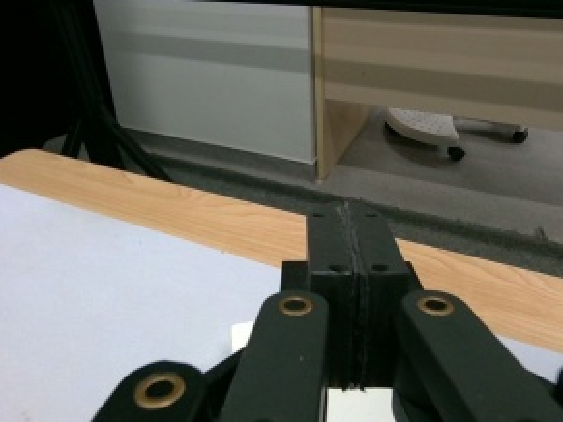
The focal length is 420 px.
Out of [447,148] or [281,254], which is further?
[447,148]

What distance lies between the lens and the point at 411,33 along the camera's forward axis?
119.9cm

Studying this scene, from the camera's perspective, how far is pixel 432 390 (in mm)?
59

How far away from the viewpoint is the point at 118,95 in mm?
1840

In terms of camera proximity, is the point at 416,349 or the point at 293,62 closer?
the point at 416,349

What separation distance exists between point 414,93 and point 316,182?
50.8cm

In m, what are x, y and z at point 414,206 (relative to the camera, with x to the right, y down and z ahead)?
(0.475, -0.017, 1.469)

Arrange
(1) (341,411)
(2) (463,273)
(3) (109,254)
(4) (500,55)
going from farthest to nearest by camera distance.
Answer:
(4) (500,55), (3) (109,254), (2) (463,273), (1) (341,411)

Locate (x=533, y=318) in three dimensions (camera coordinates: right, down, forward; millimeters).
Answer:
(192, 82, 308)

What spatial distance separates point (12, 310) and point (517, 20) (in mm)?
1239

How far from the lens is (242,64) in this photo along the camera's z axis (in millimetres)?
1483

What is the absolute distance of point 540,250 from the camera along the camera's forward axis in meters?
1.241

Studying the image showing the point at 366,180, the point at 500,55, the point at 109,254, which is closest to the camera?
the point at 109,254

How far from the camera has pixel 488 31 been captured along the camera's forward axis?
1.105 metres

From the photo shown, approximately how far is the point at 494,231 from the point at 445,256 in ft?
3.613

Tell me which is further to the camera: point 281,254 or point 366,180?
point 366,180

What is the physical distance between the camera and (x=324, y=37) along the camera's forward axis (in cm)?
132.1

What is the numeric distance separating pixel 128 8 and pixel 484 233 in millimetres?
1490

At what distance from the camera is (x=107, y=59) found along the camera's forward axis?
5.736ft

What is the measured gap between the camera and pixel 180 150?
73.20 inches

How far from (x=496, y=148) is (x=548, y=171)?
0.788 feet

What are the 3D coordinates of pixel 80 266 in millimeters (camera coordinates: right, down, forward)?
(-170, 47, 364)

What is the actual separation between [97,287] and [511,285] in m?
0.337
